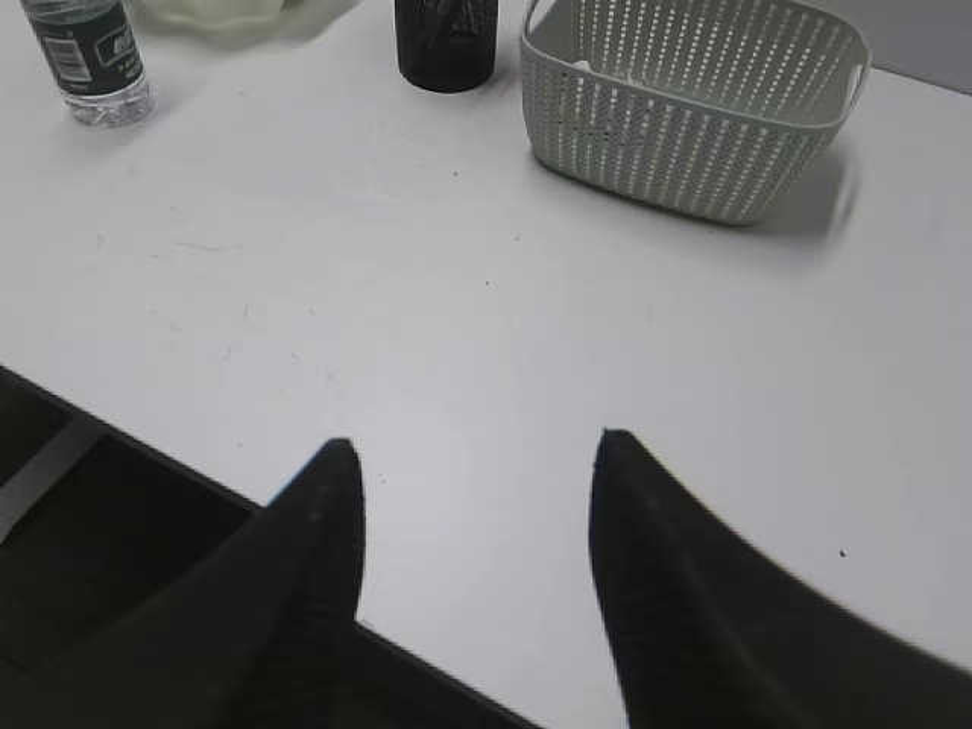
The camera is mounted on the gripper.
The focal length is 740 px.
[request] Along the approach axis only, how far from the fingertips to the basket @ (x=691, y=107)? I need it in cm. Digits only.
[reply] 33.6
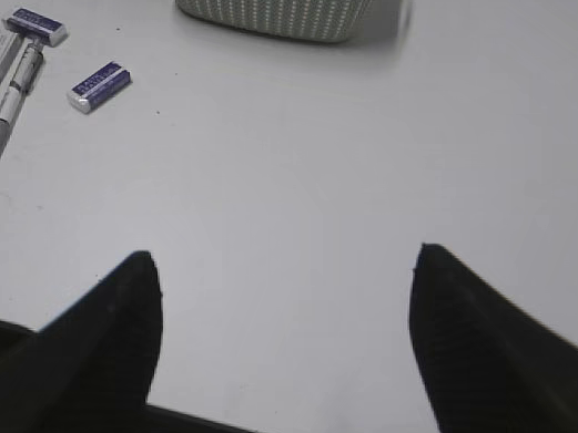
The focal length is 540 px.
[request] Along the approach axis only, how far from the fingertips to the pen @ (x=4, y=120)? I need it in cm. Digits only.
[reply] 29.2
